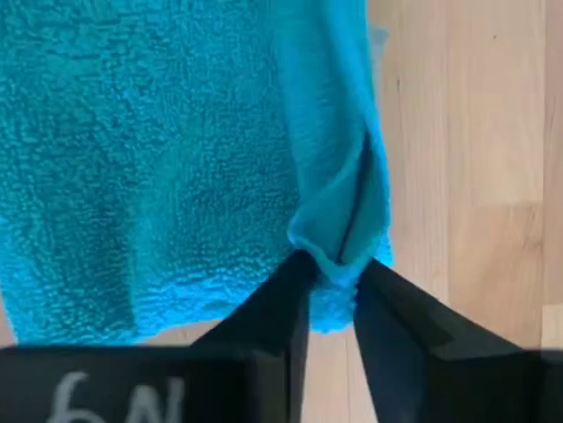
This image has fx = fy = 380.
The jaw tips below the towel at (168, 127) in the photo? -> Yes.
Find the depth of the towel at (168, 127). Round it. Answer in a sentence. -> Seen from the camera, the towel at (168, 127) lies at a depth of 5 inches.
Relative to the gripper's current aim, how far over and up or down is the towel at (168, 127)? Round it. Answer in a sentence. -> The gripper is lined up with the towel at (168, 127) once it moves 2 inches to the left and 1 inch up.
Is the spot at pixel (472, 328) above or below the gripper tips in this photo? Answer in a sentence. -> In the photo, the spot at pixel (472, 328) is below the gripper tips.
